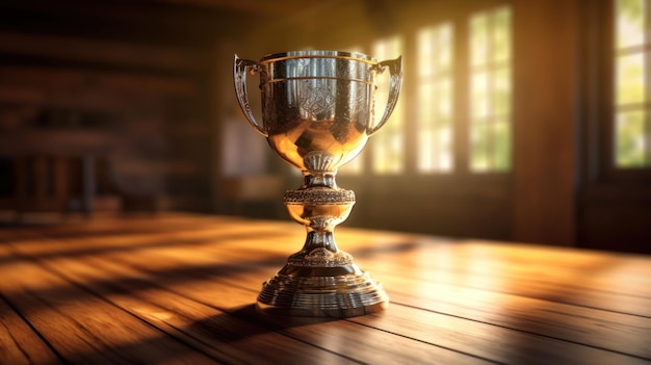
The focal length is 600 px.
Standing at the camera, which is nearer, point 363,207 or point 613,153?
point 613,153

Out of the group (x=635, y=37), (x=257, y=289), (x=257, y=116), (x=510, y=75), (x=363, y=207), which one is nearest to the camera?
(x=257, y=289)

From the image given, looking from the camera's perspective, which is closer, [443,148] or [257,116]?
[443,148]

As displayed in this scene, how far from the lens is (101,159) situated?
6.12 m

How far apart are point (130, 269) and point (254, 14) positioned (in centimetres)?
524

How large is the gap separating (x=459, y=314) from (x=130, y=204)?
4955 millimetres

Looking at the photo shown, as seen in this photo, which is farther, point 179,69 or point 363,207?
point 179,69

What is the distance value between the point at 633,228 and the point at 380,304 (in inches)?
119

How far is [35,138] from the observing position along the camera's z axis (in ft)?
22.9

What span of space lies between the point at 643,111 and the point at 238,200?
181 inches

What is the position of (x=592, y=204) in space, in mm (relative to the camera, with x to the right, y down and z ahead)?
(1670, 137, 3729)

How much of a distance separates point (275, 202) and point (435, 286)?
5.86m

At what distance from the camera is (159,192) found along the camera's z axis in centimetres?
791

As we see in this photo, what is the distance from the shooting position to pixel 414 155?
513cm

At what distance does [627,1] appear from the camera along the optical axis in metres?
3.53

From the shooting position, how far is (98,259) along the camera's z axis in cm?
188

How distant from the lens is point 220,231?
9.77ft

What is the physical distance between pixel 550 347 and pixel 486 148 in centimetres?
386

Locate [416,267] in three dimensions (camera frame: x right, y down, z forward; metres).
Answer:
(0.25, 0.23, 1.63)

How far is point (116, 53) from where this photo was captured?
6.93 metres

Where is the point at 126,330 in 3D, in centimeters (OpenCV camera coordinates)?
(-30, 23, 91)

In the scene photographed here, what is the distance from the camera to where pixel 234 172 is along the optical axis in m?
7.26

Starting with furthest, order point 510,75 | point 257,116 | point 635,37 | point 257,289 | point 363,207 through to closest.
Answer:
point 257,116 > point 363,207 > point 510,75 > point 635,37 > point 257,289
